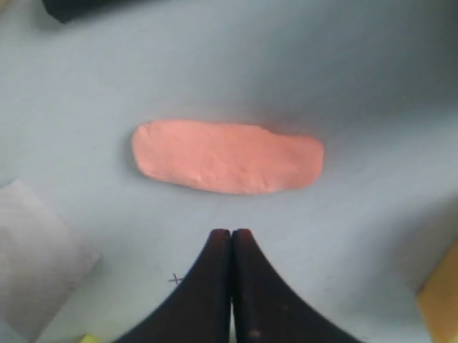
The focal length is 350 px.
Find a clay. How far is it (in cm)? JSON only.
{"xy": [231, 158], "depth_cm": 15.1}
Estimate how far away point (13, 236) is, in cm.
16.7
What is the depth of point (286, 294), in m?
0.079
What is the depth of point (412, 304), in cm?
17.6
